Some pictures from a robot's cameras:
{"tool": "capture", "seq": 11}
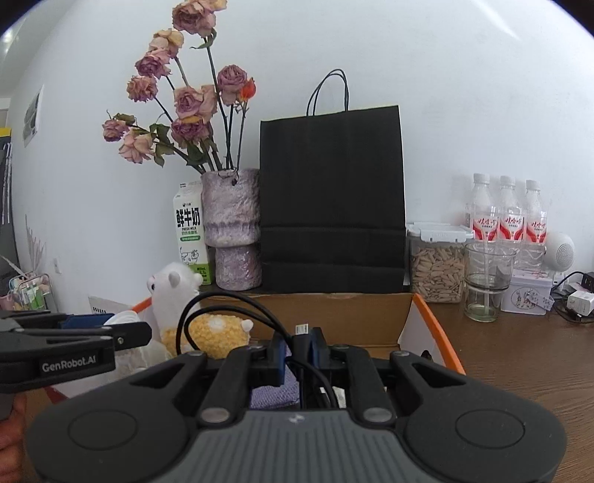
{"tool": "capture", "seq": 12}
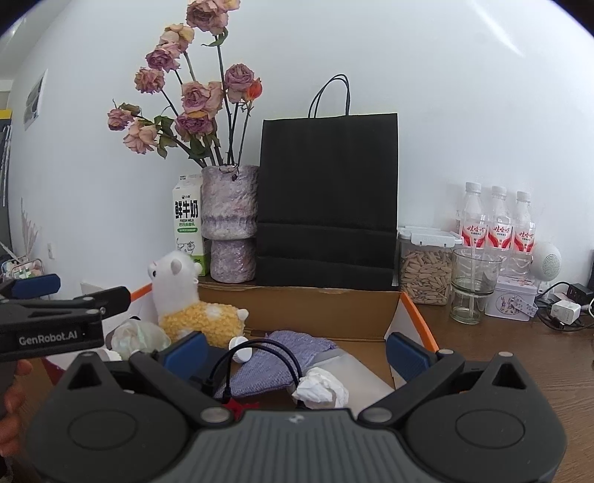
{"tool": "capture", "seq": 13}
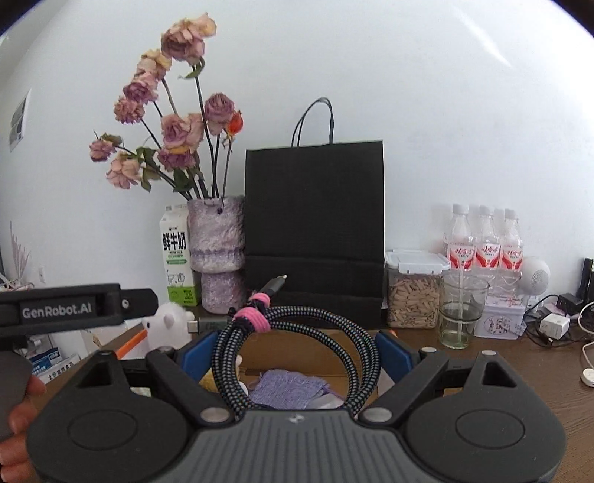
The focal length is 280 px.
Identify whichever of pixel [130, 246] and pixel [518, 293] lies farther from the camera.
pixel [130, 246]
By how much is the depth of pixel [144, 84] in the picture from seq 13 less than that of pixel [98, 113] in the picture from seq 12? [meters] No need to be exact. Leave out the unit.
0.38
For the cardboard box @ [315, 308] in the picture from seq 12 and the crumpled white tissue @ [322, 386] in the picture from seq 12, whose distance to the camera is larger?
cardboard box
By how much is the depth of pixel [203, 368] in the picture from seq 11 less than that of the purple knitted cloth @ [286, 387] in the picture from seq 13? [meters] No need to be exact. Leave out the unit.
0.23
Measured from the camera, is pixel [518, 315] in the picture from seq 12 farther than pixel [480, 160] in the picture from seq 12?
no
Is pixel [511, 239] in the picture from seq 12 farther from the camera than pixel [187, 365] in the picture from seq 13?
yes
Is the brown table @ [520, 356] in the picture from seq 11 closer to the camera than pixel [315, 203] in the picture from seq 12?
yes
